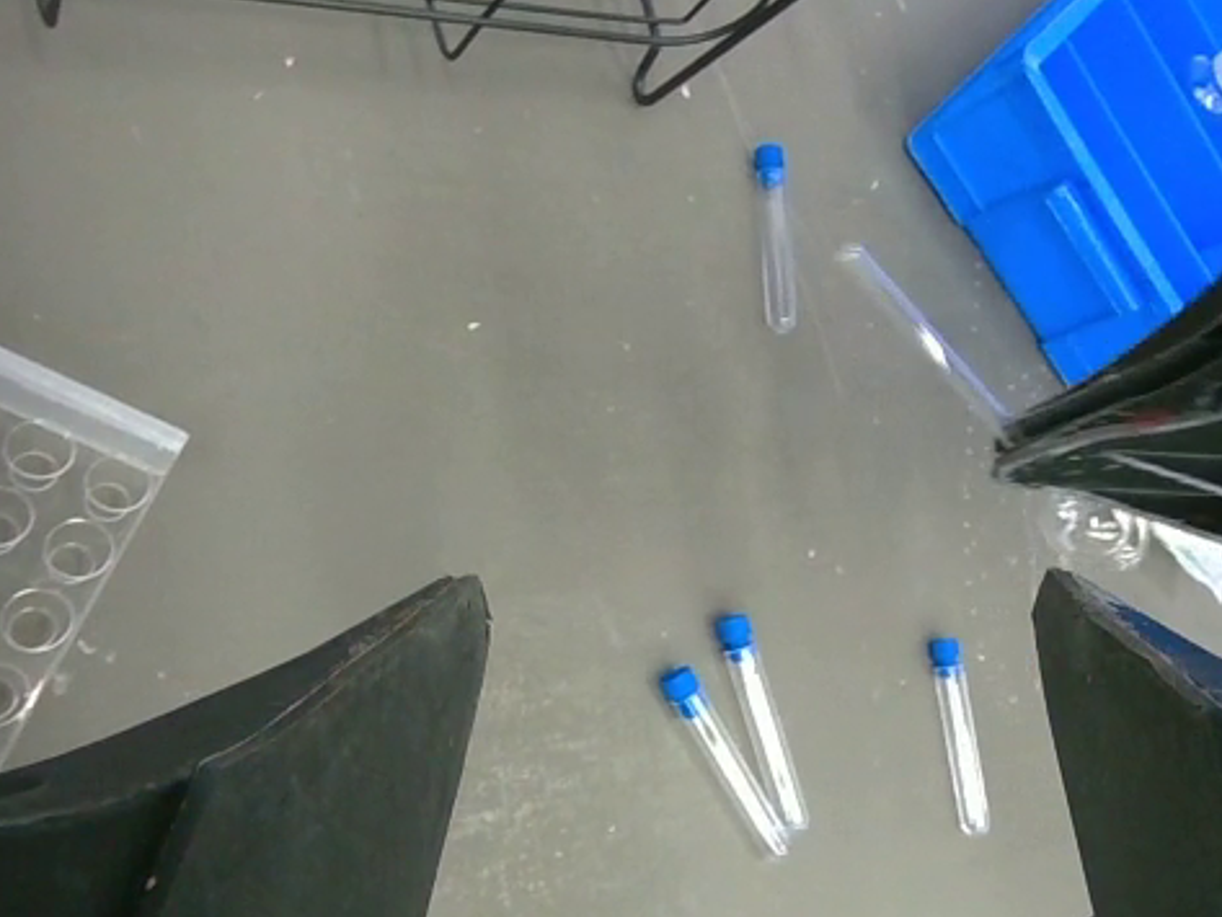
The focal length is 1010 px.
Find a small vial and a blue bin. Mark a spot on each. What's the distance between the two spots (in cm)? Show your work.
Small vial: pixel (732, 628), depth ≈ 38.8 cm
Blue bin: pixel (1107, 195), depth ≈ 47.8 cm
Difference across the image ≈ 26.0 cm
Depth difference = 47.8 - 38.8 = 9.0 cm
Total distance = sqrt(difference across the image^2 + depth difference^2) = sqrt(26.0^2 + 9.0^2) = 27.5 cm
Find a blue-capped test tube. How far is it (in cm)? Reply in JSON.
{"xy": [680, 688], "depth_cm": 36.8}
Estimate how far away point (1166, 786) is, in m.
0.100
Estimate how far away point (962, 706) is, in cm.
46.4
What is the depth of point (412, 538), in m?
0.330
